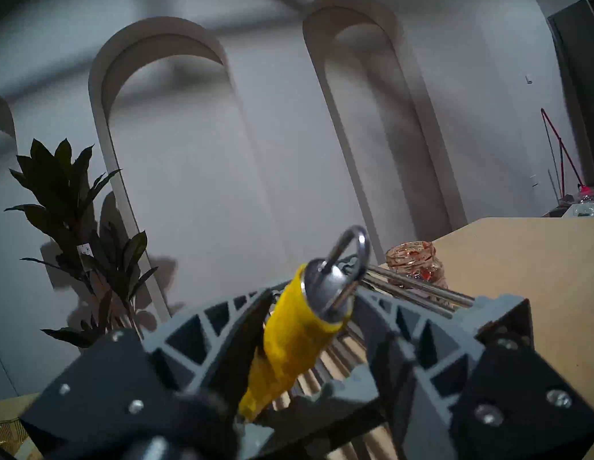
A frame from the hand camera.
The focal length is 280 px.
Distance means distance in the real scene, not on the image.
### Estimate the distance that separates the spot at 418,132 and the spot at 166,17.
It's about 6.1 feet.

### Does the spot at 523,205 lie farther from the camera than the spot at 166,17?
Yes

### Along the viewing direction, how far away is the spot at 438,52?
Its depth is about 5.9 feet.

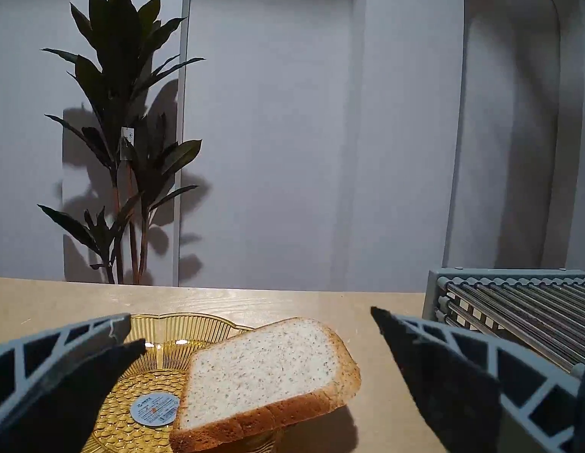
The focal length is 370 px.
### Estimate the distance that separates the spot at 28,202 and the spot at 353,371.
It's about 6.2 feet.

### Does the spot at 353,371 lie farther from the camera than the spot at 283,153?
No

### Along the viewing direction, how far away is the spot at 276,184?
Its depth is about 5.9 feet.

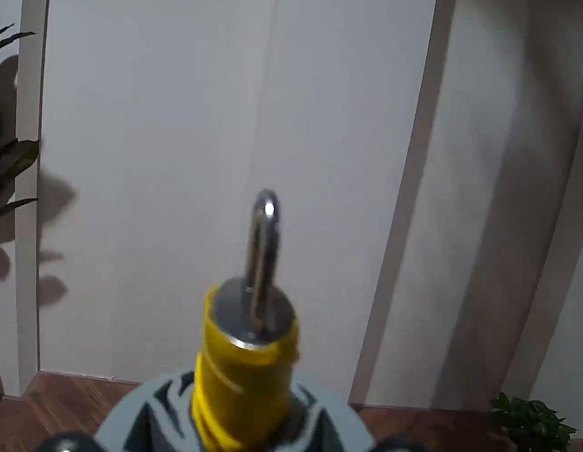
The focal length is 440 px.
### Estimate the distance that separates the spot at 530,242 and the spot at 387,11.
It's about 3.6 feet.

### Along the viewing direction, how far away is the spot at 387,11?
Its depth is about 4.5 feet.

